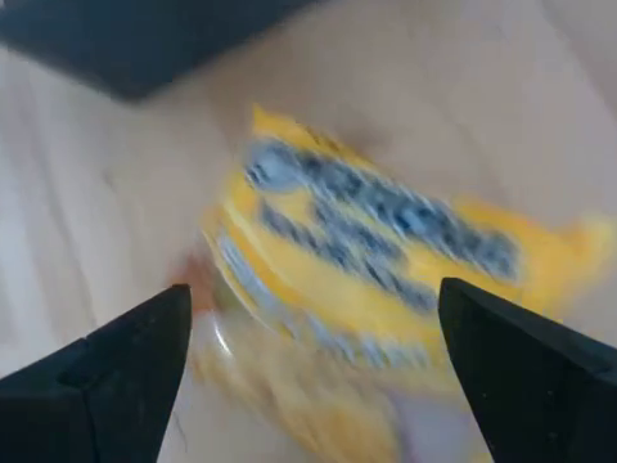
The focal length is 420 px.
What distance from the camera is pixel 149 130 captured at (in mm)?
199

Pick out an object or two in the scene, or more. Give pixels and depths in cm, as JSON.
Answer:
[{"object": "yellow noodle packet", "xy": [379, 245], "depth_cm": 14.1}]

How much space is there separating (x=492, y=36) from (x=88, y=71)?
0.171 metres

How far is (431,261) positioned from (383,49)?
9.7 cm

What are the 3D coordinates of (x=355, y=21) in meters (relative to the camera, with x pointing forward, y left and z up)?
(0.185, -0.020, 0.092)

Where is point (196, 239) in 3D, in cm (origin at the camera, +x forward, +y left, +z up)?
(18.4, 5.0, -0.4)

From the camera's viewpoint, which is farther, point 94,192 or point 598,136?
point 94,192

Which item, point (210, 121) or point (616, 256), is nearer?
point (616, 256)

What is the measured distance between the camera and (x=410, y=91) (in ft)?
0.575

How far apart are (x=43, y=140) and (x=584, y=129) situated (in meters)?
0.248

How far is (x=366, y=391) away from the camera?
0.146m

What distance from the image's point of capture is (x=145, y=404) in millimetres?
74

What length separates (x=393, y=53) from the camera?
0.179 metres

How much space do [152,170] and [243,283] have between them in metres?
0.084

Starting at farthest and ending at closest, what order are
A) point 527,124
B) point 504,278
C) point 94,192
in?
point 94,192 → point 527,124 → point 504,278

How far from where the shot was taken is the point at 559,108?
0.533 ft

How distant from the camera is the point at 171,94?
0.199 metres

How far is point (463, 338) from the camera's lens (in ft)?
0.319
